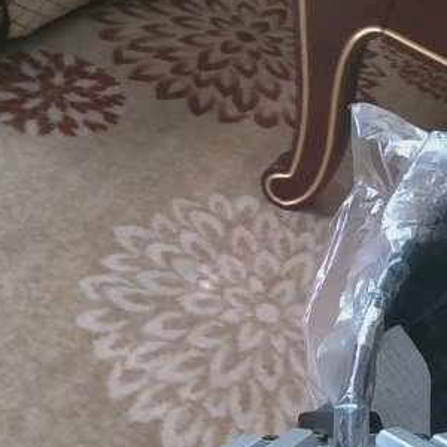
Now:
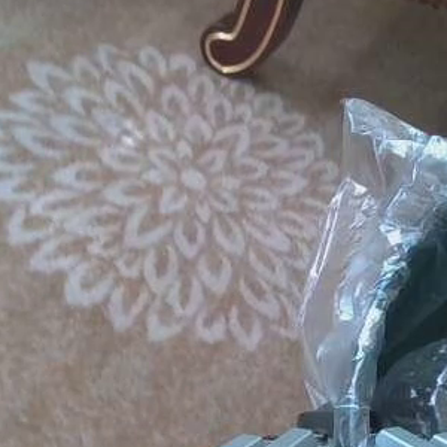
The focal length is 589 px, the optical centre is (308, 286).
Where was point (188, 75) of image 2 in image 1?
[253, 214]
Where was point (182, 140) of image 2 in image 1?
[253, 277]
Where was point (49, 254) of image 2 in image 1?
[145, 403]
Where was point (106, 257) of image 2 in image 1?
[195, 399]
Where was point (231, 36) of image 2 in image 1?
[289, 173]
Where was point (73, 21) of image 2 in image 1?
[150, 183]
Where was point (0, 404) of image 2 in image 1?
out of view
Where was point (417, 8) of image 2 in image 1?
out of view
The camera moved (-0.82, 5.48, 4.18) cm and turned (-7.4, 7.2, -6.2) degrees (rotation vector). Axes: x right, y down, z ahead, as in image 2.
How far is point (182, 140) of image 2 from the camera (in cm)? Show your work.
Same point in image 1: (253, 277)
Lens distortion: small
With the camera's turn undone = (253, 277) rotated by (7.4, -7.2, 6.2) degrees = (182, 189)
Shift in y = 189 - 140 = 49 px
Pixels from centre = 189 - 286 = -97 px
Depth = (focal length * move down - pixels from centre * move ahead) / shift = (589 * 5.48 - (-97) * 4.18) / 49 = (3227.72 - (-405.46)) / 49 = 3633.18 / 49 = 74.1 cm
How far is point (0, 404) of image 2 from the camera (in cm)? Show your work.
Same point in image 1: out of view, so can't triangulate
Estimated depth ~ 50.1 cm
